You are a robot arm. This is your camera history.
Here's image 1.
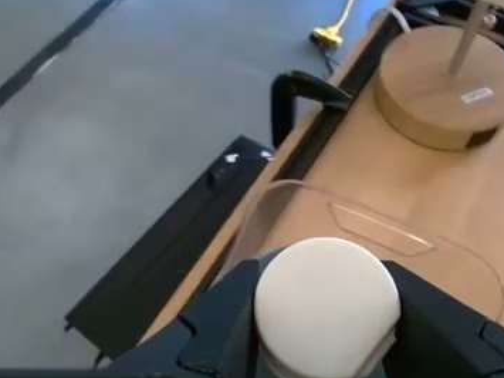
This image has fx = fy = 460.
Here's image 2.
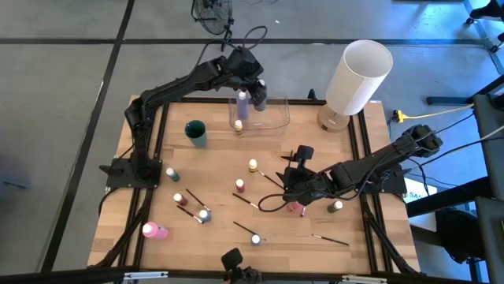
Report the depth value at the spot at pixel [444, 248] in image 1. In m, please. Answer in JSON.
{"answer_m": 0.391}
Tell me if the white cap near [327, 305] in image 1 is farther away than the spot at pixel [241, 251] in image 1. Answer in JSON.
{"answer": false}
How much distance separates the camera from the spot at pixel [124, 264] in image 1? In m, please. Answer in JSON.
{"answer_m": 0.773}
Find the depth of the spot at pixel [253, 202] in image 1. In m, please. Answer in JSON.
{"answer_m": 0.401}
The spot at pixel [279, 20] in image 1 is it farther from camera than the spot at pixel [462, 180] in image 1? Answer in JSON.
{"answer": true}
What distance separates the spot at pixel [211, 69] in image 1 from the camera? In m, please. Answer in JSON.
{"answer_m": 1.690}
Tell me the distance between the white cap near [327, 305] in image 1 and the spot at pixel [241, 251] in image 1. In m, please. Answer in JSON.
{"answer_m": 0.306}
